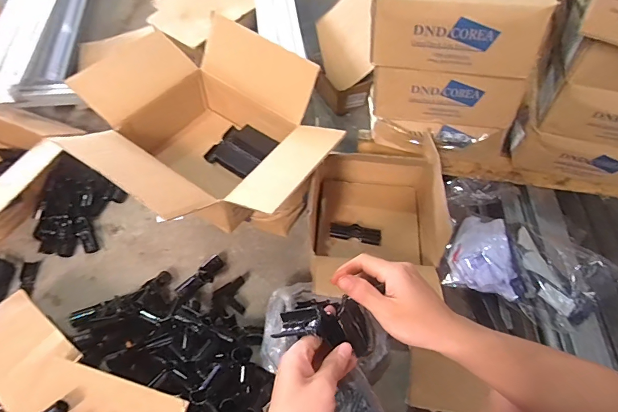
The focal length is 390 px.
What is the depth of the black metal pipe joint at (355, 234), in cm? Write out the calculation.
Opposite edges: (329, 228), (381, 238)
True size ≈ 13.7 cm
Size in pixels = √((381 - 329)² + (238 - 228)²) = 53 px
Distance = focal length × true size / size in pixels = 390 × 13.7 / 53 = 100.8 cm
